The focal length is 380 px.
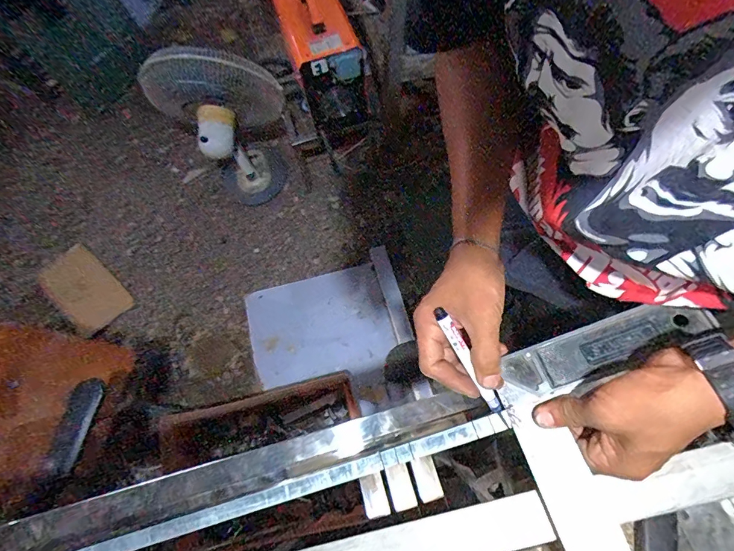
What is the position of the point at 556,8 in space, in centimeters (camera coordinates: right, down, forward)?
(11.5, -16.2, 23.4)

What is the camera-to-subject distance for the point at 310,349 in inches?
50.84

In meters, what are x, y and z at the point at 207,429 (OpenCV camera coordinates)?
(-0.456, 0.439, 1.096)

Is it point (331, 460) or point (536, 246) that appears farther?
point (536, 246)

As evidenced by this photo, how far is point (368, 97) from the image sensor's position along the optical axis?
1.321m

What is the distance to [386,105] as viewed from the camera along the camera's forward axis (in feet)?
4.570

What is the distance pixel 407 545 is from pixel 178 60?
1155 millimetres

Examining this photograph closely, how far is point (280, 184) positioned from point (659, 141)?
4.802 ft

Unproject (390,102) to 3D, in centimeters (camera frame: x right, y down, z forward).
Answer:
(8.6, -62.4, 139.0)

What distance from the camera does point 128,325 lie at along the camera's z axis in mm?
1307

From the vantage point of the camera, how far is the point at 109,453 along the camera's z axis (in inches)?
39.50

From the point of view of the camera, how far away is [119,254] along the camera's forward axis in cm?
141.2

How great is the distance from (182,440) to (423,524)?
0.943m

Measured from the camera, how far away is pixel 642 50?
8.16 inches

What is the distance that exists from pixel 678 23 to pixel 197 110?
1275mm

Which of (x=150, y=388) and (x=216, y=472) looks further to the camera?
(x=150, y=388)

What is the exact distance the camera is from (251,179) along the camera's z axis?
1.525 meters

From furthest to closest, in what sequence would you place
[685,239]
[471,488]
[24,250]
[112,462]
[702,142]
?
[24,250], [112,462], [471,488], [685,239], [702,142]

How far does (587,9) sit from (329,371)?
1164 mm

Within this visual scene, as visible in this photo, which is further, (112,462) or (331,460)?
(112,462)

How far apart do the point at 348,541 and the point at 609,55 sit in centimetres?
43.5

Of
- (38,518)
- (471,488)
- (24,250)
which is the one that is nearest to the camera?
(38,518)

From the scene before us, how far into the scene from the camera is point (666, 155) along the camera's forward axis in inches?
9.81
